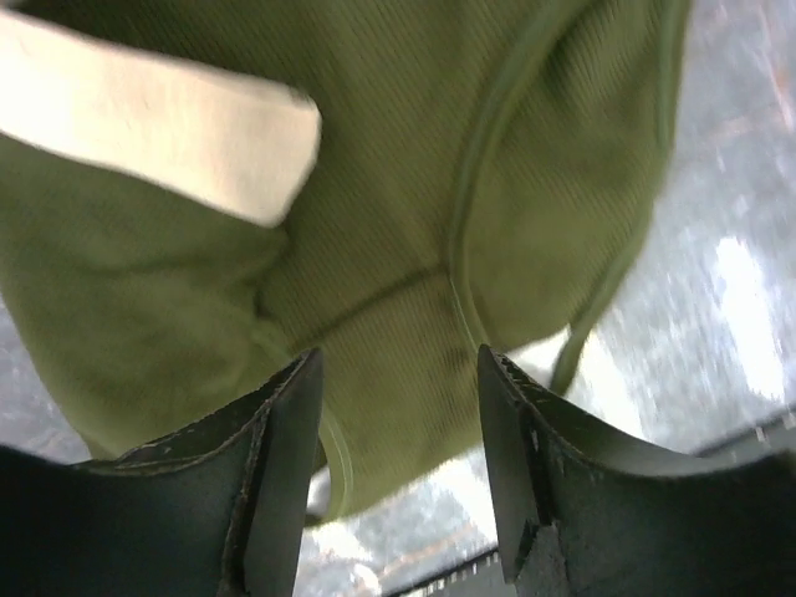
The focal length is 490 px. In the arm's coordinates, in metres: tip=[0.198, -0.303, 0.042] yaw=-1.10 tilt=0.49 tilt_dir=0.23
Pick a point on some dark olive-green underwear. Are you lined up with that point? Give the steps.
Dark olive-green underwear: pixel (470, 210)
Going straight down, the gripper lands at: (390, 323)
Error right in the picture ≈ 0.027 m
Error up in the picture ≈ 0.040 m
Picture right, in the arm's axes = (cos(yaw), sin(yaw)) = (cos(-1.10), sin(-1.10)) = (0.454, -0.891)
Picture up, in the arm's axes = (-sin(yaw), cos(yaw)) = (0.891, 0.454)
Move = error right * picture right + error up * picture up = 0.027 * (0.454, -0.891) + 0.040 * (0.891, 0.454) = (0.048, -0.006) m
Target = tip + move = (0.198, -0.303) + (0.048, -0.006) = (0.246, -0.309) m
Length of the move = sqrt(0.048^2 + (-0.006)^2) = 0.048 m
Lined up (within 0.02 m)? 0.048 >= 0.02, so no
